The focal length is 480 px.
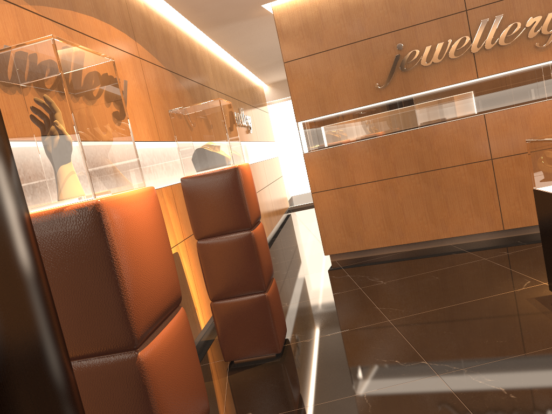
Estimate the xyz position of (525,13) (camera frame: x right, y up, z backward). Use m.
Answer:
(2.65, 2.05, -5.08)

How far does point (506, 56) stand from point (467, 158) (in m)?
1.15

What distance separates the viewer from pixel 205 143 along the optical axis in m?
3.52

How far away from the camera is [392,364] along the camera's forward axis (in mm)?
3157

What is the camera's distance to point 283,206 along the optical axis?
38.0ft

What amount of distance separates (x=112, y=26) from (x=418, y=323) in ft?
11.0

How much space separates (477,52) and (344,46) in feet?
4.90

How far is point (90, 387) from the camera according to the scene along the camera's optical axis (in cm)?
152

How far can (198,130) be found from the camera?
3.51 metres

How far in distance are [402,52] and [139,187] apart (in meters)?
4.54

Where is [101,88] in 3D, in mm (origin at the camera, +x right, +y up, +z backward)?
(-604, 412, -1656)

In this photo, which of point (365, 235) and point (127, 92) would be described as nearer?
point (127, 92)

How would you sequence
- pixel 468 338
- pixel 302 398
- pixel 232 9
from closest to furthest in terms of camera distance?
pixel 302 398 < pixel 468 338 < pixel 232 9

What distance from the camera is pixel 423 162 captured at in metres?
5.65

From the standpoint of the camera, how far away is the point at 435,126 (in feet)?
18.2

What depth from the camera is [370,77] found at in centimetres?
567

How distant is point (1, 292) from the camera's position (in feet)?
0.94

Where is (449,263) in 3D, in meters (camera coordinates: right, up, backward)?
(1.84, -0.60, -5.06)

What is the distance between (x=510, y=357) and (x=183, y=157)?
256 centimetres

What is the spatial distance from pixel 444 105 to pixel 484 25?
0.92 m

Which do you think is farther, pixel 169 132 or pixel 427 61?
pixel 427 61

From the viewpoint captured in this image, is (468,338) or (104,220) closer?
(104,220)

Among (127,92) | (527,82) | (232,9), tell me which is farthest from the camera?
(232,9)
